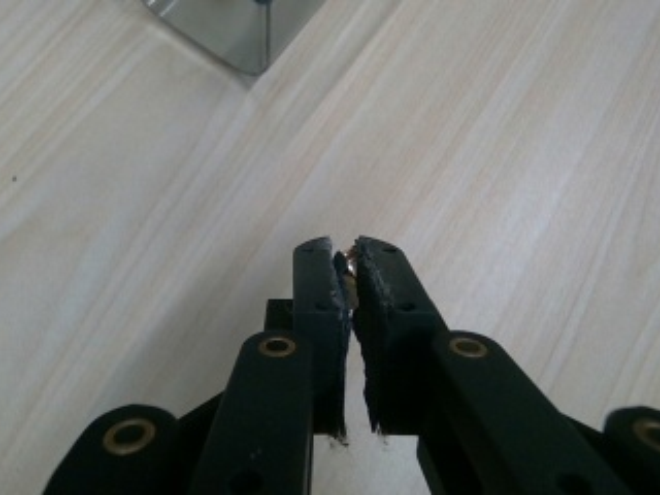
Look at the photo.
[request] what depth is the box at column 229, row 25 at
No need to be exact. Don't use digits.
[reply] Fourteen centimetres.
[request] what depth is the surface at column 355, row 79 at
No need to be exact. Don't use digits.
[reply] Seventeen centimetres.
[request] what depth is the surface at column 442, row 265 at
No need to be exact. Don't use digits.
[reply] Sixteen centimetres.
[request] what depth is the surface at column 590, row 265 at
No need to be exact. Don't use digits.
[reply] Seventeen centimetres.
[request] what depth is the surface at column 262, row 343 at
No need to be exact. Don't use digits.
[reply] Seven centimetres.
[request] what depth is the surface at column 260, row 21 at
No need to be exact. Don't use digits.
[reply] Thirteen centimetres.
